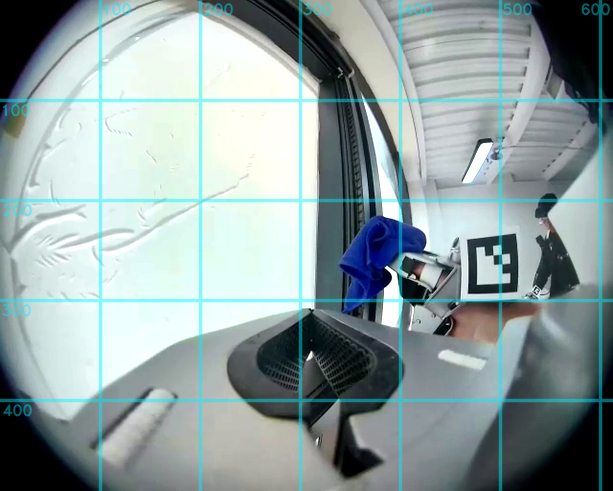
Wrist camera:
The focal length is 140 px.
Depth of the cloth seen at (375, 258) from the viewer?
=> 18.2 cm.
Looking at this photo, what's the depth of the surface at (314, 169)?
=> 27.3 cm.
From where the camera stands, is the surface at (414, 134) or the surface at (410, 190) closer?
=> The surface at (414, 134).
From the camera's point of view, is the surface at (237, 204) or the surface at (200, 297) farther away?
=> The surface at (237, 204).
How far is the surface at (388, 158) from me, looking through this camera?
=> 132.6 cm.
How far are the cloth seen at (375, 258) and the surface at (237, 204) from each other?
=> 18.6 cm.
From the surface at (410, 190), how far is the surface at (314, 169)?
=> 283.8 cm.
